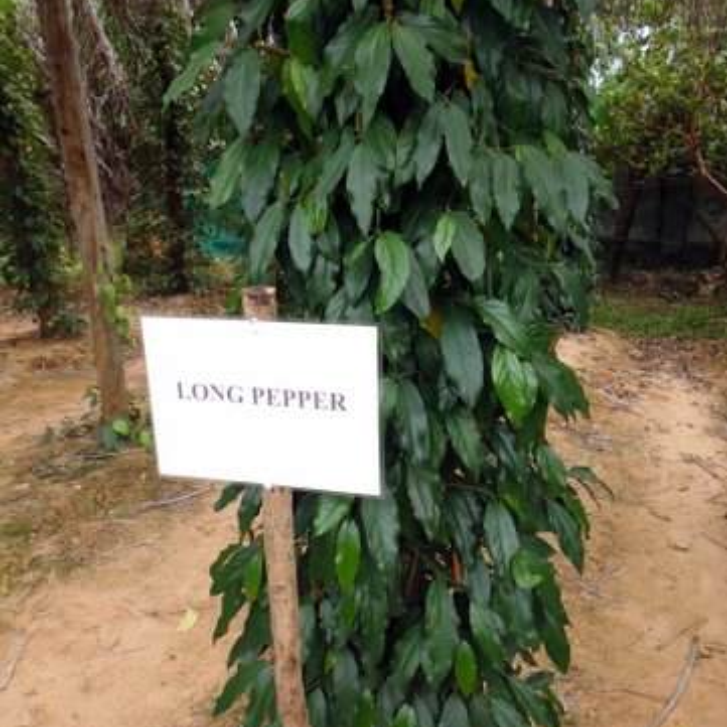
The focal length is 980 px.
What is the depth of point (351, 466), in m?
1.181
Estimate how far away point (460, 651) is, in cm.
138.0
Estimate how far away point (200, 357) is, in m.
1.191
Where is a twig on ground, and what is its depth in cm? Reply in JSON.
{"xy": [675, 693], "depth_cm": 208.7}
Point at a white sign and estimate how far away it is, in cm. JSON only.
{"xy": [266, 401], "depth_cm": 118.9}
